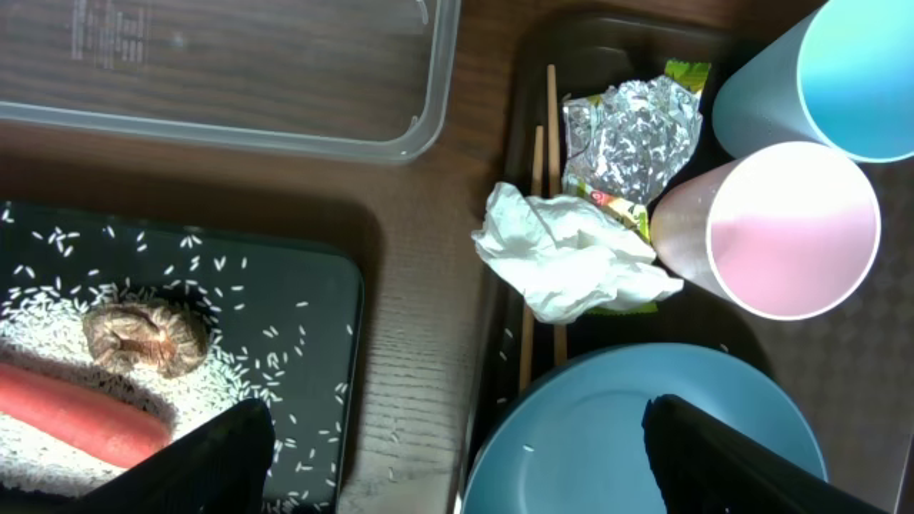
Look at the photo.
teleop check: sideways distance from claw to the light blue cup at (823,90)?
Options: 8 in to the right | 8 in to the left
Answer:
8 in to the right
hand lined up w/ the white napkin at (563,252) to within 1 in?
Options: Yes | No
Answer:
No
How far sideways must you move the gripper to be aligned with the pink cup at (766,227)?
Options: 6 in to the left | 6 in to the right
Answer:
6 in to the right
Going 3 in along the direction the fingers point: short of the light blue cup at (823,90) still?
Options: Yes | No
Answer:
Yes
